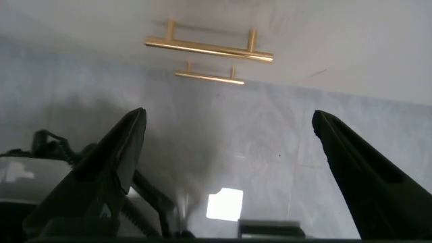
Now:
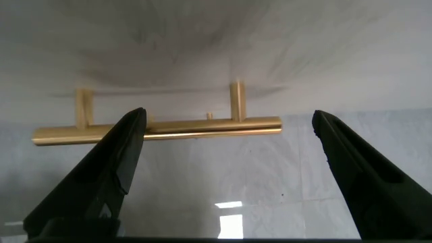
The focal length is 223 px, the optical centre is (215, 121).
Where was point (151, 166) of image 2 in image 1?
[178, 110]
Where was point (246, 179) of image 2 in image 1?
[252, 136]
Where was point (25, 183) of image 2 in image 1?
[83, 104]
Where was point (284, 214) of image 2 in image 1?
[278, 171]
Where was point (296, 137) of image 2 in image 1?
[302, 110]
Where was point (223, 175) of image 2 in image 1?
[234, 129]
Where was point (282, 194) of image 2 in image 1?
[279, 155]
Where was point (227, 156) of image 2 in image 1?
[240, 115]
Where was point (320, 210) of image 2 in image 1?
[309, 175]
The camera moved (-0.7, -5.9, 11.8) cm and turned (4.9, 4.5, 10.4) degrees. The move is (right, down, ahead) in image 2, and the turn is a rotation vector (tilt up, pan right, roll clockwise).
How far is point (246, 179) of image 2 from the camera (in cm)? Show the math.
In image 1: (252, 136)
Lens distortion: small
With the camera's turn undone = (252, 136) rotated by (-4.9, -4.5, -10.4) degrees = (238, 150)
Shift in y = 150 − 179 = -29 px
Pixels from centre = 150 − 121 = 29 px
Depth = (focal length × move down − pixels from centre × move ahead) / shift = (223 × (-5.9) − 29 × 11.8) / (-29) = (-1315.7 − 342.2) / (-29) = -1657.9 / (-29) = 57.2 cm
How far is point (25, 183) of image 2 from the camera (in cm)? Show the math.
In image 1: (83, 104)
Lens distortion: small
With the camera's turn undone = (83, 104) rotated by (-4.9, -4.5, -10.4) degrees = (59, 150)
Shift in x = 59 − 25 = 34 px
Pixels from centre = 59 − 215 = -156 px
Depth = (focal length × move right − pixels from centre × move ahead) / shift = (223 × (-0.7) − (-156) × 11.8) / 34 = (-156.1 − (-1840.8)) / 34 = 1684.7 / 34 = 49.6 cm
